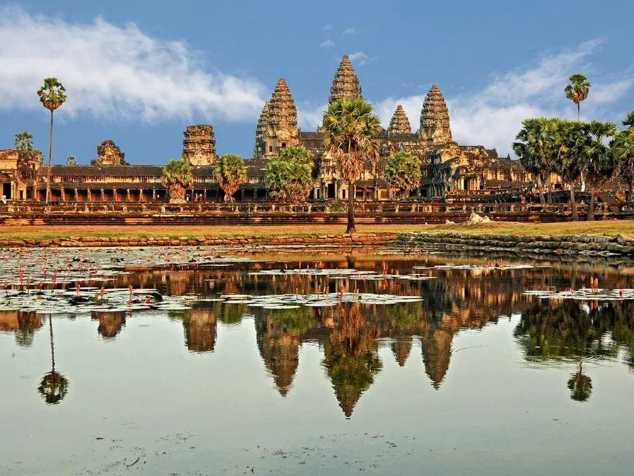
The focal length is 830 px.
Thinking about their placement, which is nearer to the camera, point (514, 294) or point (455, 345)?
point (455, 345)

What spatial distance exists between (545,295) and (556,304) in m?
1.72

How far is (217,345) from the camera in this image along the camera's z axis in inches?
454

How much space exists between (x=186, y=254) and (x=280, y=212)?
1296 inches

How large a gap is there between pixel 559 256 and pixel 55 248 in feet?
77.6

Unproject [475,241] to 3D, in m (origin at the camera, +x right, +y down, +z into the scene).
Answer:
(8.06, 0.18, 42.05)

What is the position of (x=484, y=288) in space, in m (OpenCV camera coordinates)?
(3.94, 1.18, 19.43)

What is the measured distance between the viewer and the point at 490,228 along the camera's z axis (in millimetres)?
46976

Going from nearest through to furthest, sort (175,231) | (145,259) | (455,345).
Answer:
1. (455,345)
2. (145,259)
3. (175,231)

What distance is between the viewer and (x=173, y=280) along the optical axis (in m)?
21.8

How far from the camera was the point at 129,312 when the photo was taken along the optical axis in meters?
14.8

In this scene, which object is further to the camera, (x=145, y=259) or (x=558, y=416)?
(x=145, y=259)

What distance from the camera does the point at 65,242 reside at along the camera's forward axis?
142 feet

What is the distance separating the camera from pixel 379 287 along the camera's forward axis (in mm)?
19597

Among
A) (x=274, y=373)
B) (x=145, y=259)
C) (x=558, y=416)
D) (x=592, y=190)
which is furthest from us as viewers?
(x=592, y=190)

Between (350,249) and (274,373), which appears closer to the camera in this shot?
(274,373)

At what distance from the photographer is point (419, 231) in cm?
5070

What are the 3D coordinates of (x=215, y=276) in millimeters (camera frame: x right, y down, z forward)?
(-2827, 1080, 23011)

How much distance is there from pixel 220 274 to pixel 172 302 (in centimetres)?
727

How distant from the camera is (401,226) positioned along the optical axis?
60.8 meters

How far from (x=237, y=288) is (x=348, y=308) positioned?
508 centimetres

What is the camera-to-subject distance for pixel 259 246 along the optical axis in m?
43.3

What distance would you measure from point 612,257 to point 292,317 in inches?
803
